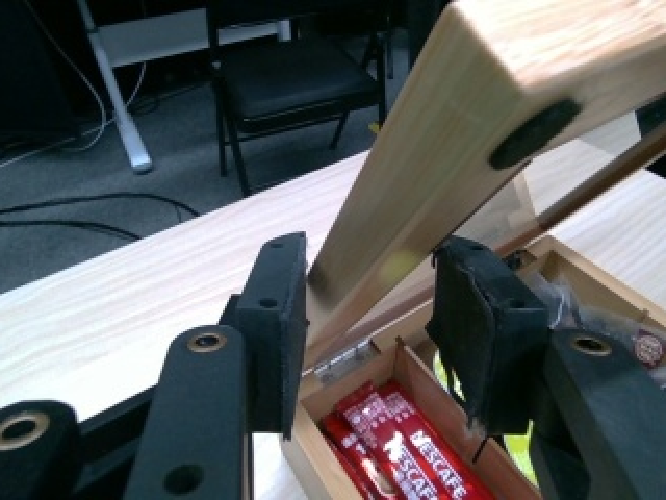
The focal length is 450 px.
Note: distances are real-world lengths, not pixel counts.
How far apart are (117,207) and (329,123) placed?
0.89m

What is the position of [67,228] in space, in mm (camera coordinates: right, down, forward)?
(-845, -70, 1435)

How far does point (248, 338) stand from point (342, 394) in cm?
19.8

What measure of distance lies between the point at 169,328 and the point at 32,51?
146.1 cm

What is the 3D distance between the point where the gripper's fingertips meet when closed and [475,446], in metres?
0.16

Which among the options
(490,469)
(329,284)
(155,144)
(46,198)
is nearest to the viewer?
(329,284)

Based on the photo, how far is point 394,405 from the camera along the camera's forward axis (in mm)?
263

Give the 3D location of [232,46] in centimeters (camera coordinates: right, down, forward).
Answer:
(-42.3, -85.0, 188.8)

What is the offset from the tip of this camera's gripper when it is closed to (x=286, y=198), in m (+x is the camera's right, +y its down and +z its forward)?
(-0.060, -0.062, 0.374)

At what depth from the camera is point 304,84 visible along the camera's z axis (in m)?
1.18

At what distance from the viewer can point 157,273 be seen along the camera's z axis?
0.41m

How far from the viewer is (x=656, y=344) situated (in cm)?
26.2

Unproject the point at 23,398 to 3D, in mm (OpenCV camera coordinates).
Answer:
(-222, 107, 323)

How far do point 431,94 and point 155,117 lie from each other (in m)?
2.15

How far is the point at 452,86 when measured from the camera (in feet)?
0.17

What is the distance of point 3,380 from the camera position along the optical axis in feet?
1.09

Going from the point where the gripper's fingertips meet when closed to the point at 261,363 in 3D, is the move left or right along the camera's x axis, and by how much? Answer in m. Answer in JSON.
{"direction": "left", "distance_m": 0.022}

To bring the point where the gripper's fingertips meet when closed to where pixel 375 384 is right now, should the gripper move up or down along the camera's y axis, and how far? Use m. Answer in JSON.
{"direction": "down", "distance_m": 0.074}

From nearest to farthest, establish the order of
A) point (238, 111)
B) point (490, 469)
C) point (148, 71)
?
point (490, 469), point (238, 111), point (148, 71)

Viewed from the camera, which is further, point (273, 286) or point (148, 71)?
point (148, 71)

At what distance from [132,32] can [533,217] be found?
184.1 cm

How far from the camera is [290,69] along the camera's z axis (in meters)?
1.26

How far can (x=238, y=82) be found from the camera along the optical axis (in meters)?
1.20

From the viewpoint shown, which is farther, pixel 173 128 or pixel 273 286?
pixel 173 128

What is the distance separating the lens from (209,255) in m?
0.42

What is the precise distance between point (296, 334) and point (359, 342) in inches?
7.16
